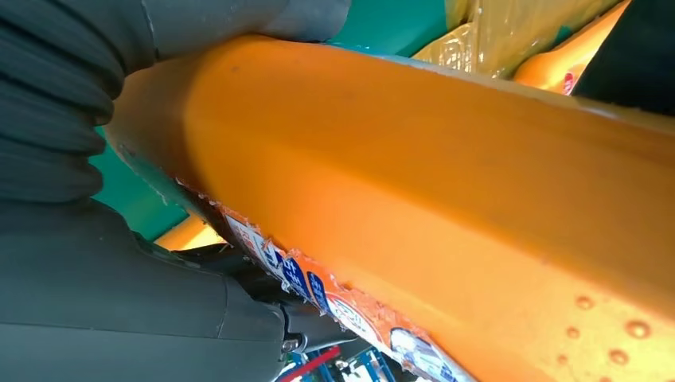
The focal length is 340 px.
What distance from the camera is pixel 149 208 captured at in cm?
34.7

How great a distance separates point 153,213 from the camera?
0.36 metres

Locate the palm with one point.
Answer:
(95, 279)
